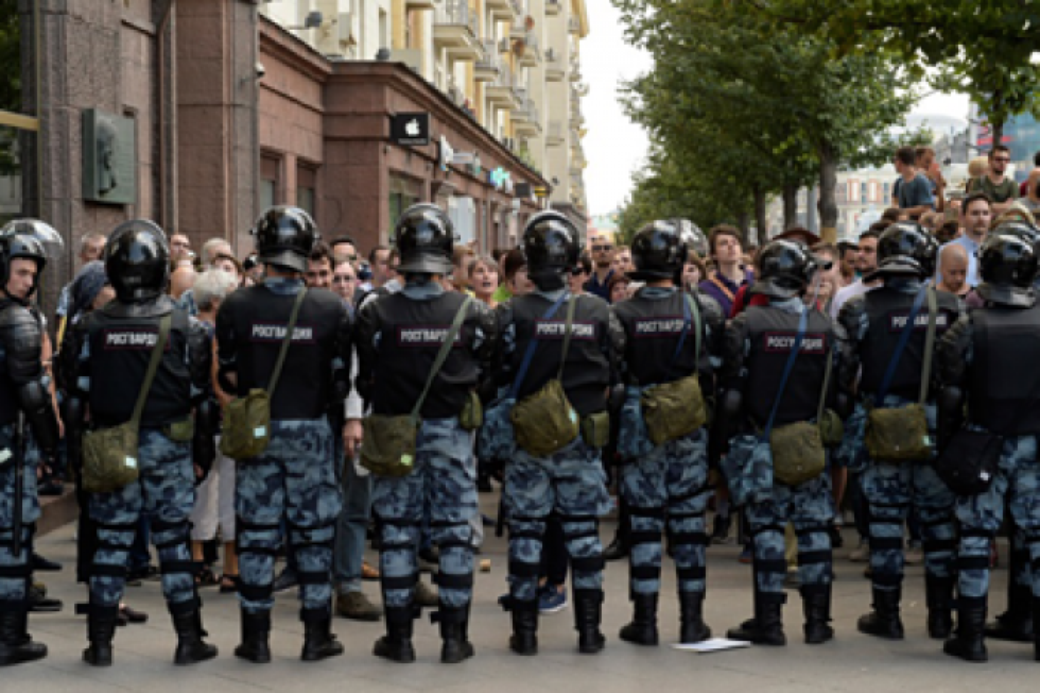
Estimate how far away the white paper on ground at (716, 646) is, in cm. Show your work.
Edges: (678, 649), (746, 641)
True span: about 32.3 cm
Span in the image = sqrt((746 - 678)^2 + (649 - 641)^2) = 68 px
Focal length: about 1470 px
Distance from the camera = focal length * true span / span in the image = 1470 * 32.3 / 68 = 698.2 cm
